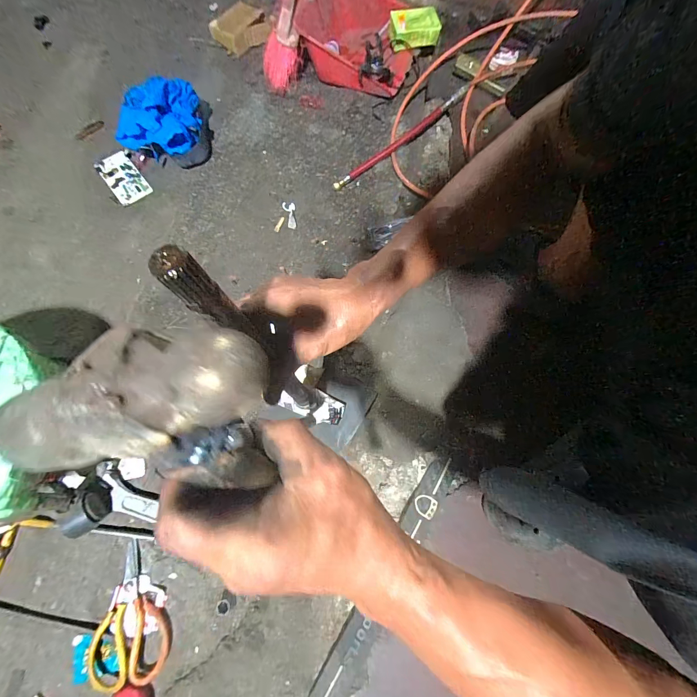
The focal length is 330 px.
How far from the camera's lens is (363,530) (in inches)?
6.46

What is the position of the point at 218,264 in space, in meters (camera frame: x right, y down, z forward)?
(-0.256, -0.164, 0.640)

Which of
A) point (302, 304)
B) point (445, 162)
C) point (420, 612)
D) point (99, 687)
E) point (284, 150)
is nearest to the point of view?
point (420, 612)

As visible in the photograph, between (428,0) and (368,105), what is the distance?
0.25m

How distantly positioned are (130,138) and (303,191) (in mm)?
377

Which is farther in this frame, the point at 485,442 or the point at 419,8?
the point at 419,8

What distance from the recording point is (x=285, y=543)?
0.466 ft

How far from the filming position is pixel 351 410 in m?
0.55

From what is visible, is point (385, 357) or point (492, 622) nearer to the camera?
point (492, 622)

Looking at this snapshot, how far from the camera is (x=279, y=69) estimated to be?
0.74 m

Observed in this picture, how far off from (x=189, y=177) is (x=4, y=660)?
850 mm

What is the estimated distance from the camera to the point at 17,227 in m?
0.67

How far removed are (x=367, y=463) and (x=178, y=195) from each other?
668 mm

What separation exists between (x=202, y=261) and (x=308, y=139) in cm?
37.2

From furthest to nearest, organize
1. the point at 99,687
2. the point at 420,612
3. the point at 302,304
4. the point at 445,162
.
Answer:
the point at 445,162 → the point at 99,687 → the point at 302,304 → the point at 420,612

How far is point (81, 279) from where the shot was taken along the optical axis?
64.0cm

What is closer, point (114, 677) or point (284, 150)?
point (114, 677)

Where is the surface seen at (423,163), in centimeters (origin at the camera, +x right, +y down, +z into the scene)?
(16.0, -39.5, 69.5)

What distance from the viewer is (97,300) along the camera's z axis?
2.051 feet

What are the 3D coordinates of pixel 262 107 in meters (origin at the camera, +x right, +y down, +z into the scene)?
(-0.199, -0.558, 0.755)

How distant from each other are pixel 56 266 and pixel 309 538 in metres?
0.79

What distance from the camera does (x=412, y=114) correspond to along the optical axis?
0.73 metres

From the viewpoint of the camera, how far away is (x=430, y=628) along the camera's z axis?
165 millimetres
